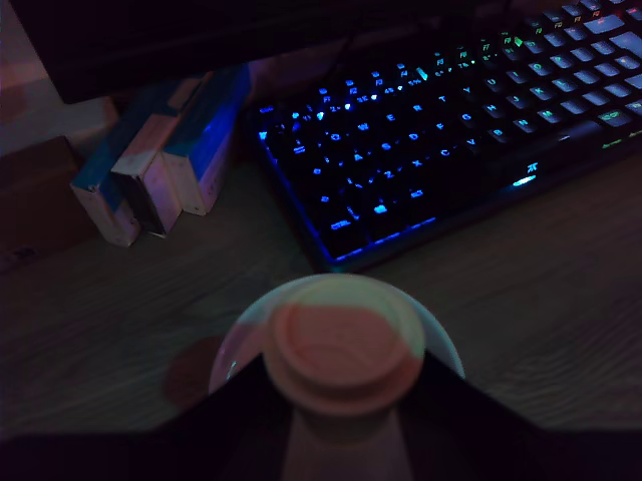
depth check: point (45, 168) vs point (463, 407), which is farther
point (45, 168)
depth from camera for point (278, 325)
9.8 cm
the depth at point (625, 307)?
24.7 cm
Can you tell how far point (257, 117) is from the camera?
28.0 cm
what is distance of point (228, 77) to the camera
28.8 cm
What's the range from the camera to point (94, 176)?
23.7 cm
For the log: distance between point (45, 168) and point (257, 117)?
11.9 cm
